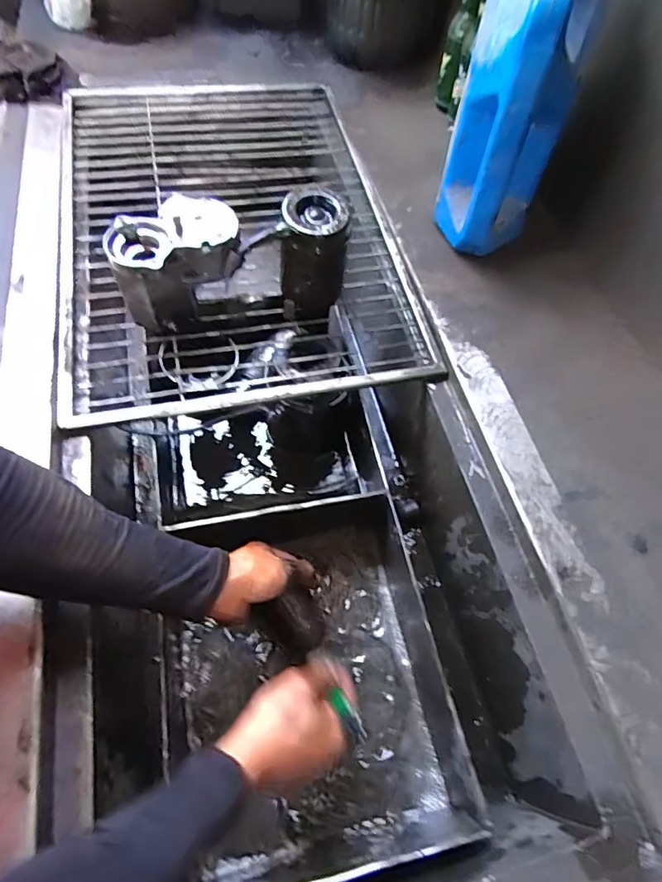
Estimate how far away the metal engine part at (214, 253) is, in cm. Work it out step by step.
Edges: (107, 261), (348, 238)
Physical size: about 27.9 cm
Size in the image = sqrt((348 - 107)^2 + (261 - 238)^2) = 242 px
Focal length: about 470 px
Depth = focal length * physical size / size in the image = 470 * 27.9 / 242 = 54.2 cm
